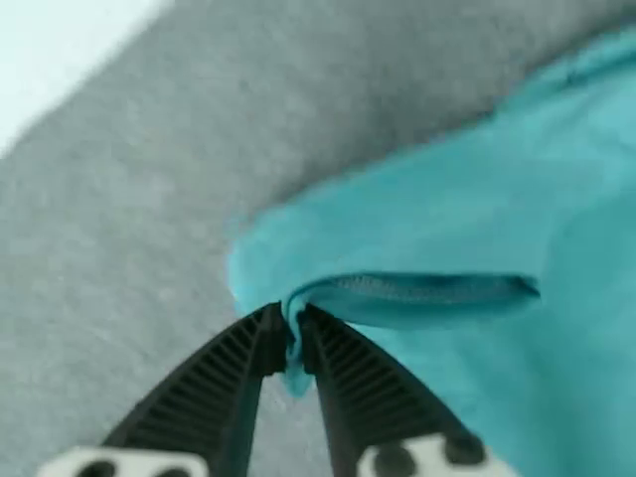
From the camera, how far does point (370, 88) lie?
0.991 feet

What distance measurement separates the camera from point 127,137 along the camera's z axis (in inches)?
13.64

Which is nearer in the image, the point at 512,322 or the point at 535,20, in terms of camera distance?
the point at 512,322

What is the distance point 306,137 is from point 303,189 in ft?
0.119

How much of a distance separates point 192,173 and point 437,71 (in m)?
0.184

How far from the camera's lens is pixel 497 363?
242 millimetres

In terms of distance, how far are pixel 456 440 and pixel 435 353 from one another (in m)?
0.179

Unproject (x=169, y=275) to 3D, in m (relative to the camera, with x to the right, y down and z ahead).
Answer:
(-0.106, 0.026, 0.324)

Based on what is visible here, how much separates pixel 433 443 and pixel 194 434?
1.68 inches

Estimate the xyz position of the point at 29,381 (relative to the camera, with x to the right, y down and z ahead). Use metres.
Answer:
(-0.221, 0.109, 0.346)

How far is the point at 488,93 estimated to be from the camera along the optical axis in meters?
0.282

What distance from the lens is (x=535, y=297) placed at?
238 mm

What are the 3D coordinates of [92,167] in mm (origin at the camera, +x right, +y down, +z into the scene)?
(-174, -56, 351)

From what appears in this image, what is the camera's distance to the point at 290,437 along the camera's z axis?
291 millimetres

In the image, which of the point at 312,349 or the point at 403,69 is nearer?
the point at 312,349

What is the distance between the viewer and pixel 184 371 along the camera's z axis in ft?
0.327

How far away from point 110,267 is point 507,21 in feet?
1.056

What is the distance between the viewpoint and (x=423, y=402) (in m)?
0.090

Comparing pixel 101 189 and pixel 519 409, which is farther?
pixel 101 189

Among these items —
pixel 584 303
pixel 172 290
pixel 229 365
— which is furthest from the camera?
pixel 172 290

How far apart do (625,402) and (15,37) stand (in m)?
0.424

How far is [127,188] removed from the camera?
0.341m

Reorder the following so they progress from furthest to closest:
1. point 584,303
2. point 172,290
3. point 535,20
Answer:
point 172,290 → point 535,20 → point 584,303
